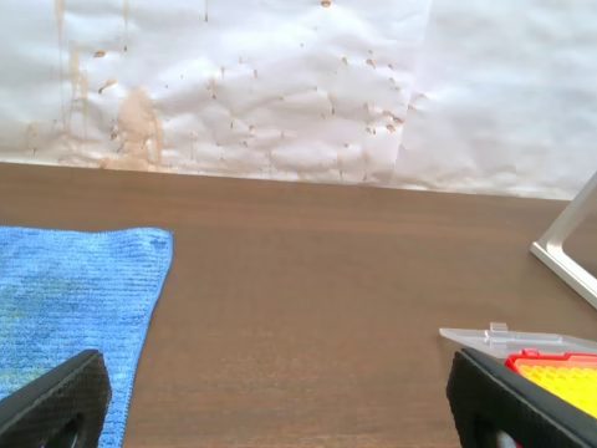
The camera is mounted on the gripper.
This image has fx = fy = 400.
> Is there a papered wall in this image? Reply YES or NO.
YES.
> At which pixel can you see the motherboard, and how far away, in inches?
I can't see the motherboard here.
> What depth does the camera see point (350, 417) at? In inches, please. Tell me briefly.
The estimated depth of point (350, 417) from the camera is 11.2 in.
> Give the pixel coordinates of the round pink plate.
There isn't a round pink plate in this view.
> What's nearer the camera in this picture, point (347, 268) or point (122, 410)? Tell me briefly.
Looking at point (347, 268) and point (122, 410), the camera sits closer to point (122, 410).
